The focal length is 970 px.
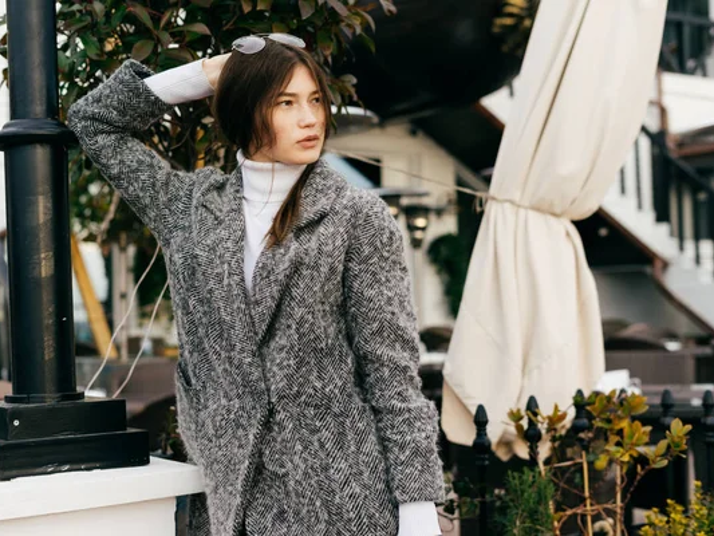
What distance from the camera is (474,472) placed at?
3.59 meters

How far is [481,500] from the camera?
284 centimetres

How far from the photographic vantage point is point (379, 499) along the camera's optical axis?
5.27ft

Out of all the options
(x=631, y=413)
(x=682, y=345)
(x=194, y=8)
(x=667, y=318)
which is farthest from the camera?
(x=667, y=318)

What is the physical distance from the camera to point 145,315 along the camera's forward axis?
31.3 feet

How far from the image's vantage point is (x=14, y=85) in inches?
71.1

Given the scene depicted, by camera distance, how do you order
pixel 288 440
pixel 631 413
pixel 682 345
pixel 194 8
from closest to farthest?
pixel 288 440 < pixel 194 8 < pixel 631 413 < pixel 682 345

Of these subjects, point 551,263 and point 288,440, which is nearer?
point 288,440

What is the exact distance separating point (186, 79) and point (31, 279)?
46cm

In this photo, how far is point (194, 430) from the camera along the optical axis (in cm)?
172

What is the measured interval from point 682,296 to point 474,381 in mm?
7106

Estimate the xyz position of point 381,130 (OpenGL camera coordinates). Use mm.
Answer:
(241, 1373, -9677)

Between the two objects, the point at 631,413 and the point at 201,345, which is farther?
the point at 631,413

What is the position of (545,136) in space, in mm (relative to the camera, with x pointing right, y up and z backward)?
(593, 414, -3049)

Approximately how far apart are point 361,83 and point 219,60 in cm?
222

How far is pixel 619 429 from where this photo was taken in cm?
287

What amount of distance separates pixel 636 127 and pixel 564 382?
0.84m

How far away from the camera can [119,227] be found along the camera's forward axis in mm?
7226

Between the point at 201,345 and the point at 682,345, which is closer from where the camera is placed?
the point at 201,345

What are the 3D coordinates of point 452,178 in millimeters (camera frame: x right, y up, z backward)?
(1016, 952, -10353)

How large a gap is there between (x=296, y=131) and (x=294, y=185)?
0.31ft

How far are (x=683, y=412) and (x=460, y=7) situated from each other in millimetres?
1721

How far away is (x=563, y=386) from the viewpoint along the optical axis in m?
3.00
